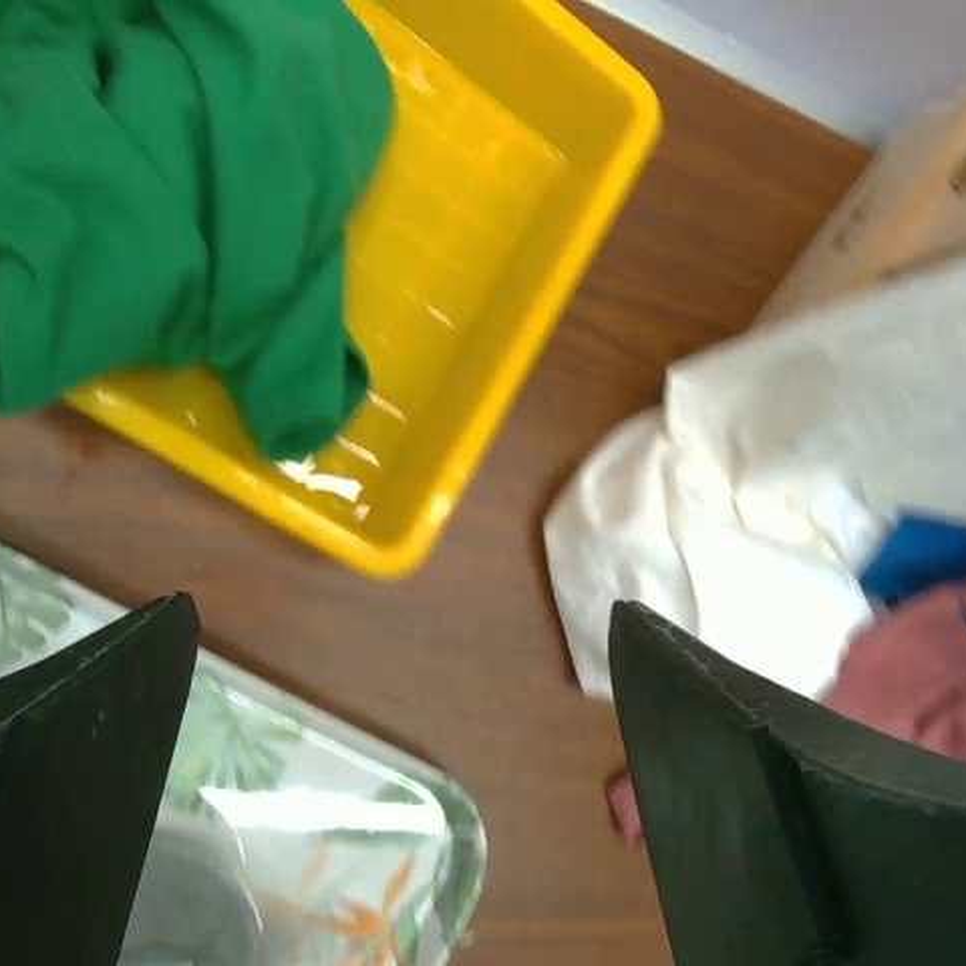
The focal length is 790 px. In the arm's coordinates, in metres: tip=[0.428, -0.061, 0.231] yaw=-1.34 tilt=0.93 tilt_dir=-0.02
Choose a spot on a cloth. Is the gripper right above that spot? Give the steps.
Cloth: pixel (141, 172)
Going straight down, the gripper lands at: (266, 567)
Offset right in the picture ≈ -0.052 m
Offset up in the picture ≈ 0.125 m
Picture right, in the arm's axes = (cos(yaw), sin(yaw)) = (cos(-1.34), sin(-1.34)) = (0.229, -0.973)
Picture up, in the arm's axes = (-sin(yaw), cos(yaw)) = (0.973, 0.229)
Move = offset right × picture right + offset up × picture up = -0.052 × (0.229, -0.973) + 0.125 × (0.973, 0.229) = (0.110, 0.079) m
New position = tip + move = (0.428, -0.061) + (0.110, 0.079) = (0.538, 0.018) m
Length of the move = √(0.110² + 0.079²) = 0.135 m
Lined up (within 0.02 m)? 0.135 ≥ 0.02, so no
